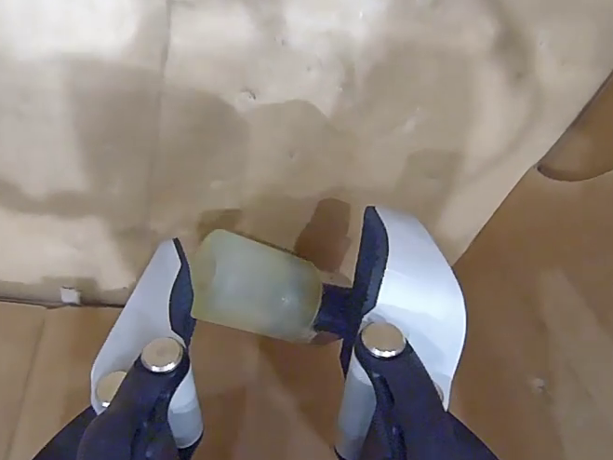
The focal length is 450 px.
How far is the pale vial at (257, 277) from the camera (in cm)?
12.5
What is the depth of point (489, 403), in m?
0.135
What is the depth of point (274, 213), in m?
0.132
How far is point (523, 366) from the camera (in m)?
0.127
